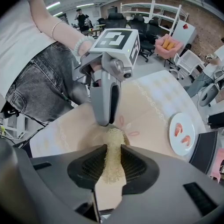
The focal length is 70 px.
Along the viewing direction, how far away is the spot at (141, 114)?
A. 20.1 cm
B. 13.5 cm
A. 20.1 cm
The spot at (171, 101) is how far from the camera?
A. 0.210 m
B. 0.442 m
A. 0.210 m
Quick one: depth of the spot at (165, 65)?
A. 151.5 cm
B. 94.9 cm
A. 151.5 cm
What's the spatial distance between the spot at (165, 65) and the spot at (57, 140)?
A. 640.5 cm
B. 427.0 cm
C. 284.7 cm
C. 284.7 cm
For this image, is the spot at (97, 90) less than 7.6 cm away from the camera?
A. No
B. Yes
A. No
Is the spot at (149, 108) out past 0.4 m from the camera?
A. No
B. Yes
A. No
